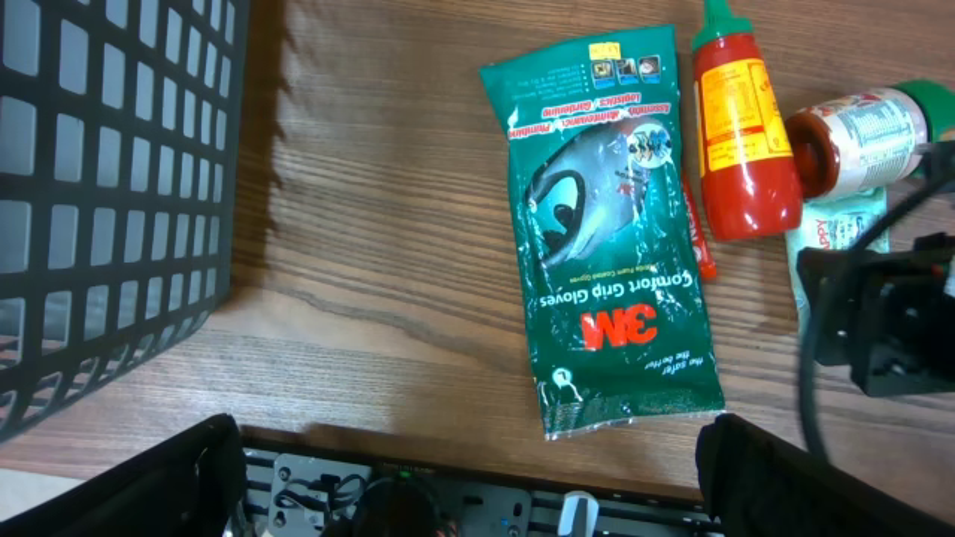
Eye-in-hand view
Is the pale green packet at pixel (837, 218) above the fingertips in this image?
Yes.
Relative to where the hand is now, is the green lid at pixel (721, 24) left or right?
right
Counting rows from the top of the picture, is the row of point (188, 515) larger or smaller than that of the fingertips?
Larger.
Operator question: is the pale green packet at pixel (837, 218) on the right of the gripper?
Yes.
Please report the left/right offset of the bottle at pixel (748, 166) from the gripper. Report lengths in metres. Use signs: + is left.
-0.180
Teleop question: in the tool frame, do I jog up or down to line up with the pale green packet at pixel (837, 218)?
down
